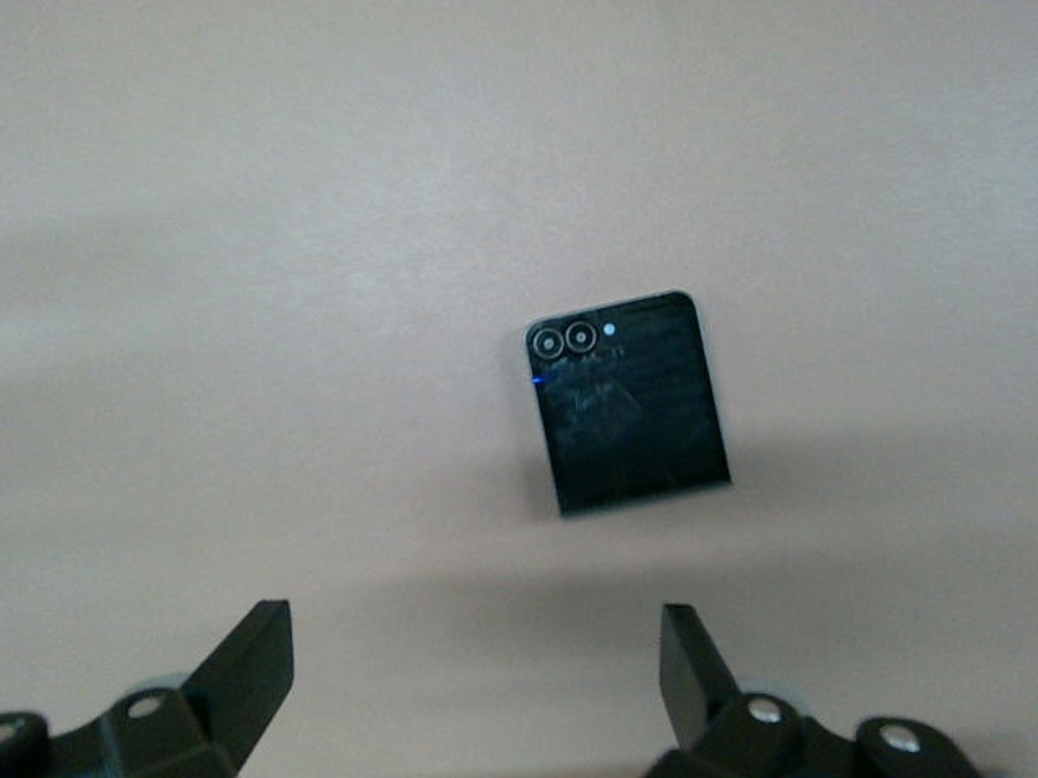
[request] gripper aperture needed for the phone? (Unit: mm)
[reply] about 71 millimetres
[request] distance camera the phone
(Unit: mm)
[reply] about 260 millimetres
